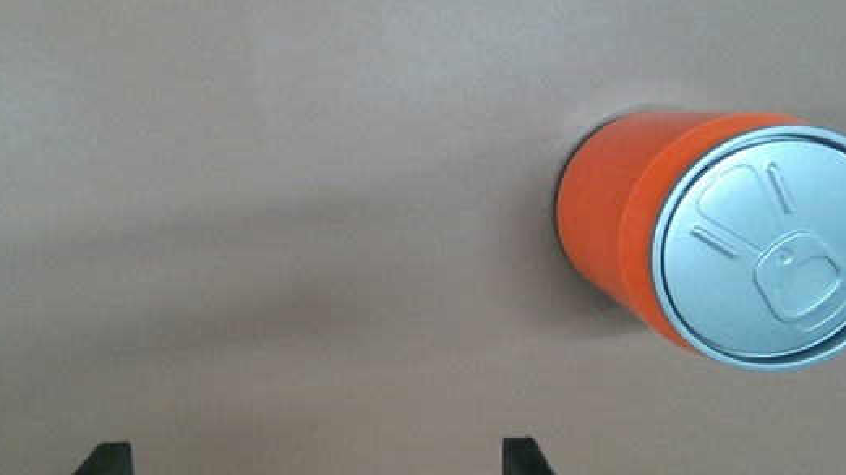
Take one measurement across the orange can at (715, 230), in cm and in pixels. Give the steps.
Physical size: about 16.8 cm
Edge pixels: (715, 114), (715, 357)
Size in pixels = 357 - 114 = 243 px
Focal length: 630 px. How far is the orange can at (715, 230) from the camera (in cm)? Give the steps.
Depth = focal length * physical size / size in pixels = 630 * 16.8 / 243 = 43.6 cm
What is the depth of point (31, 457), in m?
0.680
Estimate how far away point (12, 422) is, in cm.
67.4
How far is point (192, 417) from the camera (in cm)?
66.4
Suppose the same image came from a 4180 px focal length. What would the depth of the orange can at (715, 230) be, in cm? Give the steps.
Depth = focal length * physical size / size in pixels = 4180 * 16.8 / 243 = 289.0 cm
